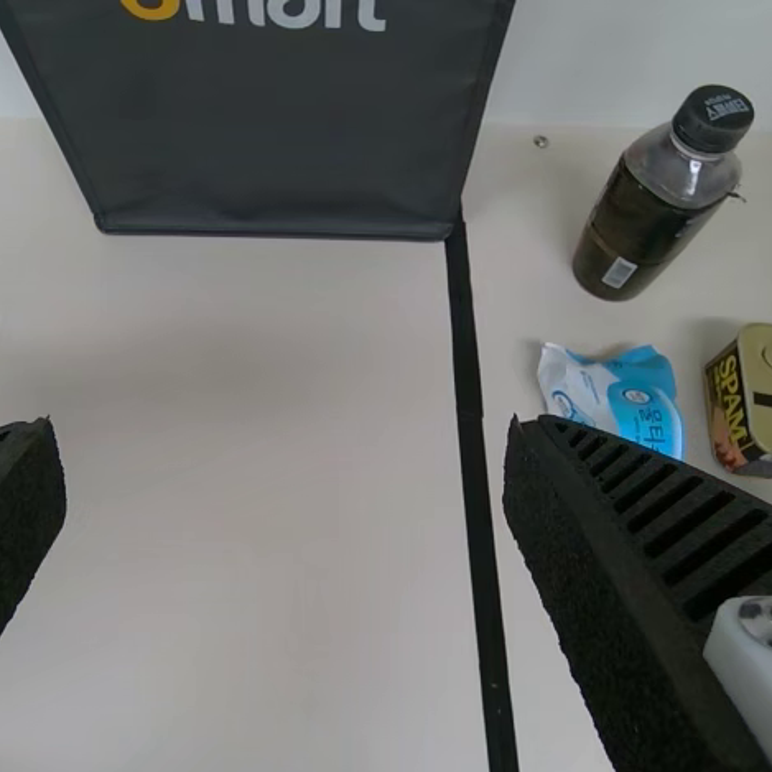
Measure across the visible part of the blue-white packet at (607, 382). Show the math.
True span ≈ 9.7 cm
Opposite edges: (538, 358), (676, 407)
Span in pixels = √((676 − 538)² + (407 − 358)²) = 146 px
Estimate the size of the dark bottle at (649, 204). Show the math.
True span ≈ 17.0 cm
Opposite edges: (575, 278), (751, 104)
Span in pixels = √((751 − 575)² + (278 − 104)²) = 247 px
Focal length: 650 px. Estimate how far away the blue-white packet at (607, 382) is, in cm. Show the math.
Depth = focal length × true span ÷ span in pixels = 650 × 9.7 ÷ 146 = 43.2 cm
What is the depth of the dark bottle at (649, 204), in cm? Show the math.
Depth = focal length × true span ÷ span in pixels = 650 × 17.0 ÷ 247 = 44.7 cm
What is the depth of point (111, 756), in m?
0.379
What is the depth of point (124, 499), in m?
0.446
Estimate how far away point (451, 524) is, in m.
0.444
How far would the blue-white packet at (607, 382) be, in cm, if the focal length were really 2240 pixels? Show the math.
Depth = focal length × true span ÷ span in pixels = 2240 × 9.7 ÷ 146 = 148.8 cm
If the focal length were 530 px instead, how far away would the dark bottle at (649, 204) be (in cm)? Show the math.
Depth = focal length × true span ÷ span in pixels = 530 × 17.0 ÷ 247 = 36.5 cm
